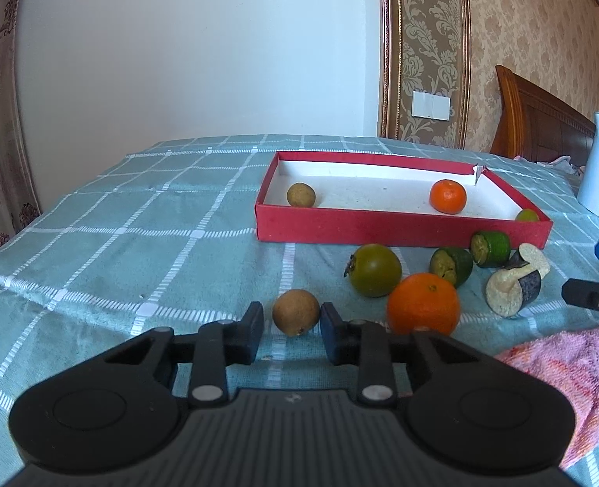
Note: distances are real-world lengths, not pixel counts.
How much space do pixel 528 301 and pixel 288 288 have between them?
0.176 m

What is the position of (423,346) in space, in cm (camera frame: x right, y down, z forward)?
(3.9, 3.2, 8.1)

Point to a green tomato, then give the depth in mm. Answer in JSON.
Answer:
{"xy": [374, 270], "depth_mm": 177}

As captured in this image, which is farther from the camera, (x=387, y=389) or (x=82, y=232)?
(x=82, y=232)

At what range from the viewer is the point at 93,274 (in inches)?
7.85

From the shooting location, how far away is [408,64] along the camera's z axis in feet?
2.529

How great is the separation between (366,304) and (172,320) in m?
0.126

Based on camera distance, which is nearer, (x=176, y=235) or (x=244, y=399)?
(x=244, y=399)

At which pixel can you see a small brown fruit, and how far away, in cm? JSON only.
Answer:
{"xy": [295, 311], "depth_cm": 15.0}

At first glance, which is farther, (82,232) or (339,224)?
(82,232)

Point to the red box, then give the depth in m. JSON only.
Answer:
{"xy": [398, 230], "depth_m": 0.234}

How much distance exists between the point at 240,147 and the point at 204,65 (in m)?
0.421

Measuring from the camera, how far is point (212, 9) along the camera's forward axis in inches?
24.85

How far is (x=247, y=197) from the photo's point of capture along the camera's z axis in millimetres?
334

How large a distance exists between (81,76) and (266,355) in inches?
39.48

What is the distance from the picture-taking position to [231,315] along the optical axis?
6.83 inches

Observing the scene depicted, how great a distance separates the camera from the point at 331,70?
0.818 m

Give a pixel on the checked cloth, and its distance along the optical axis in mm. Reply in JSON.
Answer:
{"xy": [105, 246], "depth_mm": 238}

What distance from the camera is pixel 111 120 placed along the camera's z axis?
716mm

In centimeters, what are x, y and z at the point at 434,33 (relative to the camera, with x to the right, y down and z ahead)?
(47.5, -72.3, 72.8)

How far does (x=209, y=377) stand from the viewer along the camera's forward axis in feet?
0.220

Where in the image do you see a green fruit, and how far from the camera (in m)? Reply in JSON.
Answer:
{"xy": [527, 215], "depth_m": 0.247}
